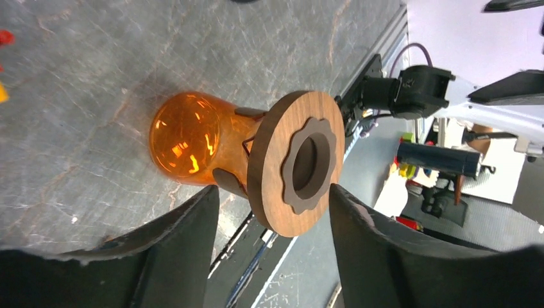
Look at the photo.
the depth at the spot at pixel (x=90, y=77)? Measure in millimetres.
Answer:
I'd estimate 201 millimetres.
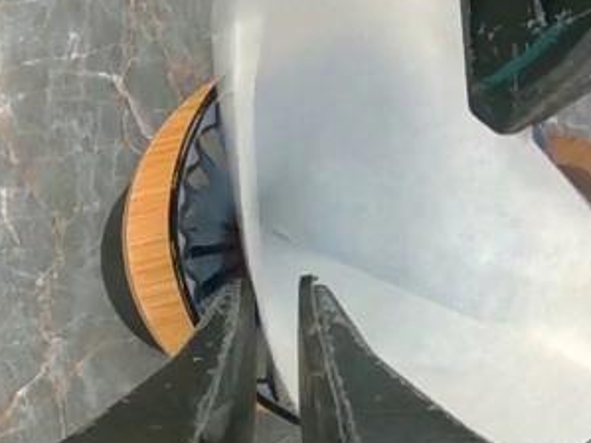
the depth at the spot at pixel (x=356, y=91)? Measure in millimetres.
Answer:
I'd estimate 173 millimetres.
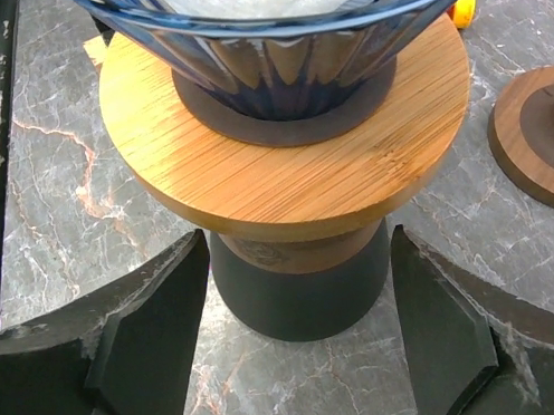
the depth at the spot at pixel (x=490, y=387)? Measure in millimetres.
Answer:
I'd estimate 71 millimetres.
